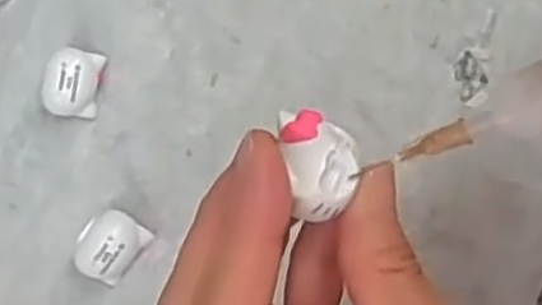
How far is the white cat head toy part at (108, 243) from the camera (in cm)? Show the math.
Edges: (131, 216), (82, 275)
Physical span ≈ 2.8 cm
Apparent span = sqrt((131 - 82)^2 + (275 - 216)^2) = 77 px
Focal length ≈ 890 px
Distance from the camera = focal length * physical span / apparent span = 890 * 2.8 / 77 = 32.4 cm
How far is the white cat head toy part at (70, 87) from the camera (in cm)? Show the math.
Edges: (77, 48), (62, 117)
Physical span ≈ 2.7 cm
Apparent span = sqrt((77 - 62)^2 + (117 - 48)^2) = 71 px
Distance from the camera = focal length * physical span / apparent span = 890 * 2.7 / 71 = 33.8 cm
